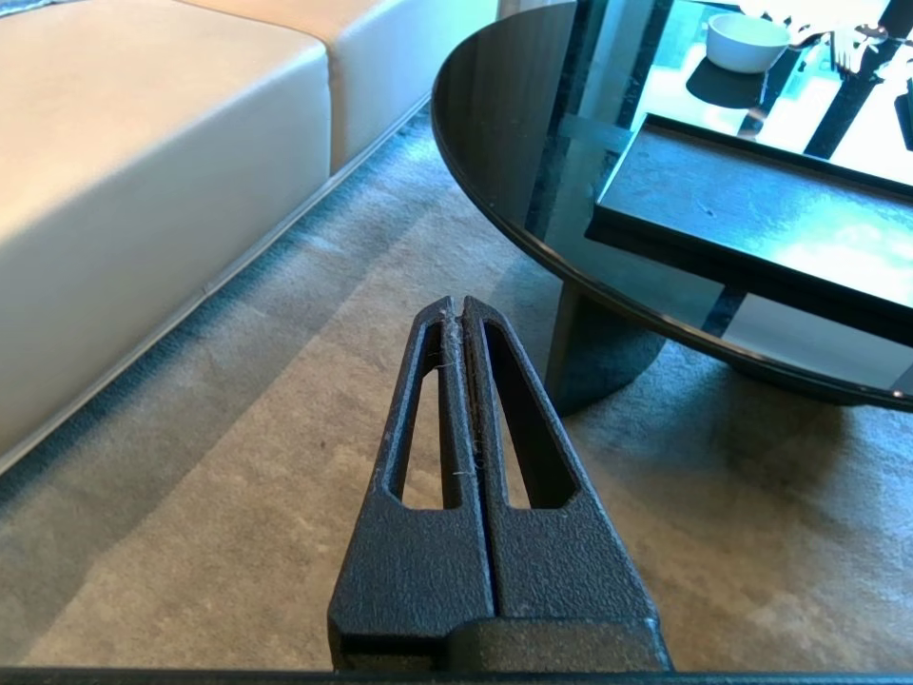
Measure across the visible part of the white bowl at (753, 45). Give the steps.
Actual size ≈ 11.1 cm
Opposite edges: (706, 37), (783, 51)
Size in pixels = √((783 − 706)² + (51 − 37)²) = 78 px
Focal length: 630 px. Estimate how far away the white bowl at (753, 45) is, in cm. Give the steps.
Depth = focal length × actual size / size in pixels = 630 × 11.1 / 78 = 89.7 cm
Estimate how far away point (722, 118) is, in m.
0.84
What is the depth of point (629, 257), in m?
0.63
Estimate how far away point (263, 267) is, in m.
1.28
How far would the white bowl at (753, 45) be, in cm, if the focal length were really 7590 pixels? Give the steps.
Depth = focal length × actual size / size in pixels = 7590 × 11.1 / 78 = 1080.1 cm
